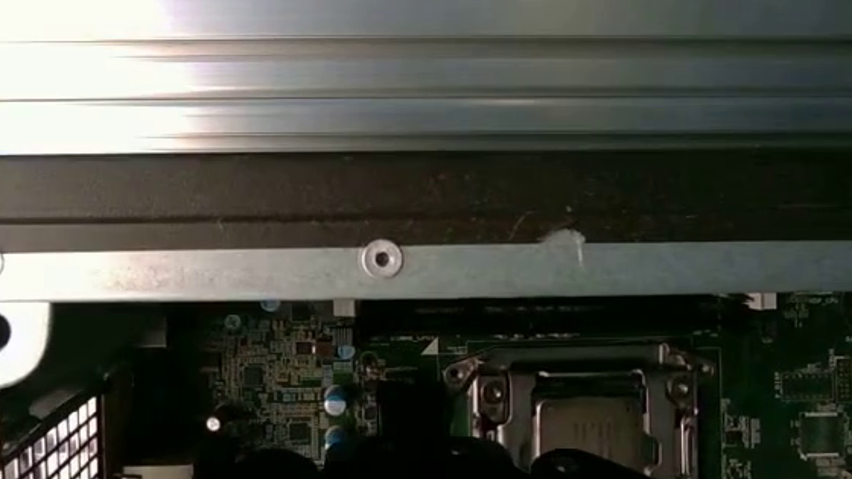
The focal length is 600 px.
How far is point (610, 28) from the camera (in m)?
0.25
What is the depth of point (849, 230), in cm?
7.7
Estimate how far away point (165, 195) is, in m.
0.07
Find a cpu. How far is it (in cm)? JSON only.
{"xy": [589, 420], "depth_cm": 21.6}
